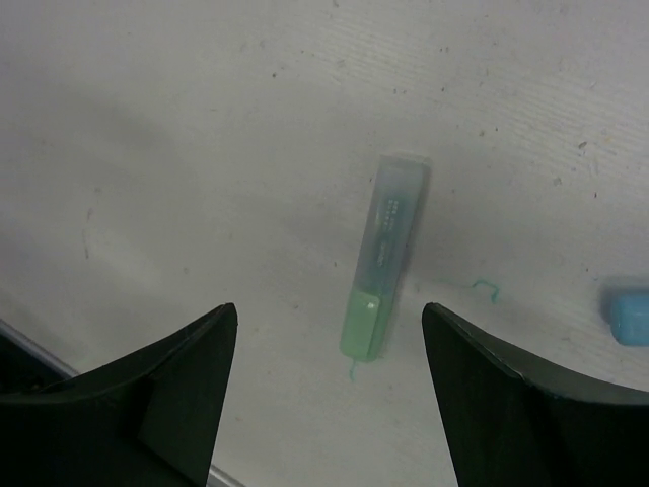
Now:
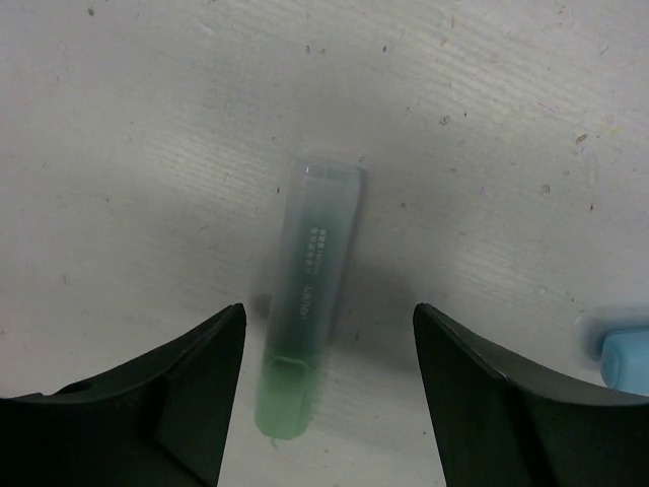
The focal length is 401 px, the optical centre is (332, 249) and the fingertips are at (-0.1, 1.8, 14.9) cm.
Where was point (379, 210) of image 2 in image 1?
[437, 194]
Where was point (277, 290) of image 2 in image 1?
[362, 245]
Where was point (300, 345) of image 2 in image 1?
[376, 285]
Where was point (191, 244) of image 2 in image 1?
[310, 215]
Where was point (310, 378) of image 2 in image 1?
[381, 312]
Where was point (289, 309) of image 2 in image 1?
[369, 258]
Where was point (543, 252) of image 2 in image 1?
[559, 229]
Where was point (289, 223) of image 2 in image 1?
[374, 199]
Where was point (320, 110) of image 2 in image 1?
[401, 127]
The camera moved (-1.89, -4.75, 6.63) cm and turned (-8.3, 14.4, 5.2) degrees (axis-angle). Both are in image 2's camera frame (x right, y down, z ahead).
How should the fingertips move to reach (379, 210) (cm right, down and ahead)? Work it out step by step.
In image 1: (437, 194)
Lens distortion: small
With the camera's turn undone = (437, 194) rotated by (8.3, -14.4, -5.2) degrees = (328, 131)
Shift in y = 131 − 210 = -79 px
Pixels from centre = 131 − 249 = -118 px
Depth = (focal length × move down − pixels from centre × move ahead) / shift = (401 × (-4.75) − (-118) × 6.63) / (-79) = (-1904.75 − (-782.34)) / (-79) = -1122.41 / (-79) = 14.2 cm
Right of the camera = (x − centre x) × depth / focal length = (379 − 332) × 14.2 / 401 = 1.7 cm
Down from the camera = (y − centre y) × depth / focal length = (210 − 249) × 14.2 / 401 = -1.4 cm
Offset = (right, down, depth) − fingertips = (1.7, -1.4, 14.2) − (-0.1, 1.8, 14.9) = (1.8, -3.2, -0.7) cm
If I closed now, would that point be between the fingertips? no
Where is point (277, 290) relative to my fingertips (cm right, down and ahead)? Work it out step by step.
In image 1: (362, 245)
Lens distortion: small
With the camera's turn undone = (362, 245) rotated by (8.3, -14.4, -5.2) degrees = (257, 188)
Shift in y = 188 − 290 = -102 px
Pixels from centre = 188 − 249 = -61 px
Depth = (focal length × move down − pixels from centre × move ahead) / shift = (401 × (-4.75) − (-61) × 6.63) / (-102) = (-1904.75 − (-404.43)) / (-102) = -1500.32 / (-102) = 14.7 cm
Right of the camera = (x − centre x) × depth / focal length = (277 − 332) × 14.7 / 401 = -2.0 cm
Down from the camera = (y − centre y) × depth / focal length = (290 − 249) × 14.7 / 401 = 1.5 cm
Offset = (right, down, depth) − fingertips = (-2.0, 1.5, 14.7) − (-0.1, 1.8, 14.9) = (-1.9, -0.3, -0.2) cm
If I closed now, would that point be between the fingertips? yes
